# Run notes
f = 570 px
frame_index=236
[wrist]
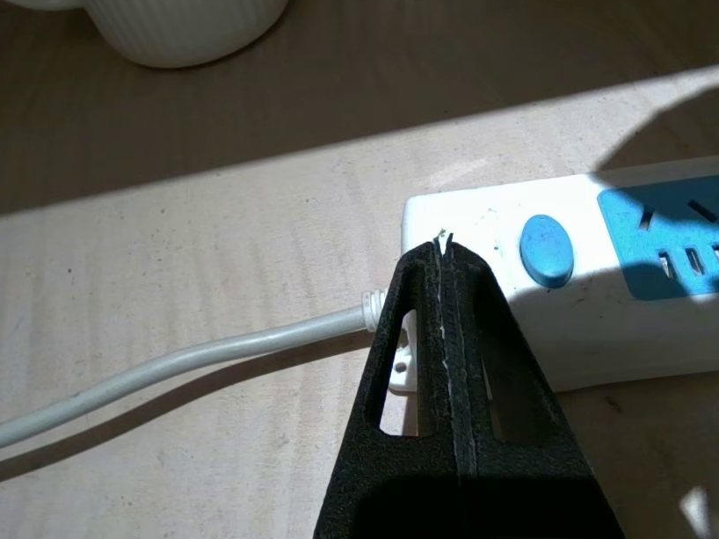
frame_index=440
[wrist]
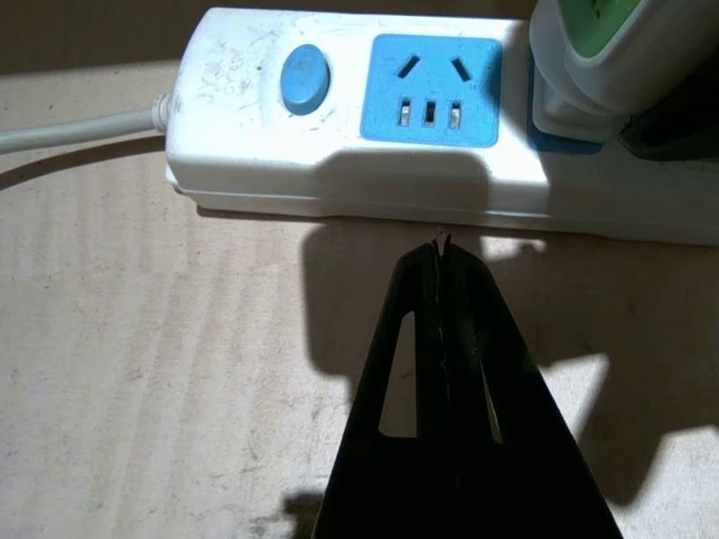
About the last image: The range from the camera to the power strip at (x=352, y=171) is 141 mm.
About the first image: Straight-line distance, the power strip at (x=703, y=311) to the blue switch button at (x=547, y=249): 37 mm.
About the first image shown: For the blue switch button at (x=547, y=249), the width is 12 mm.
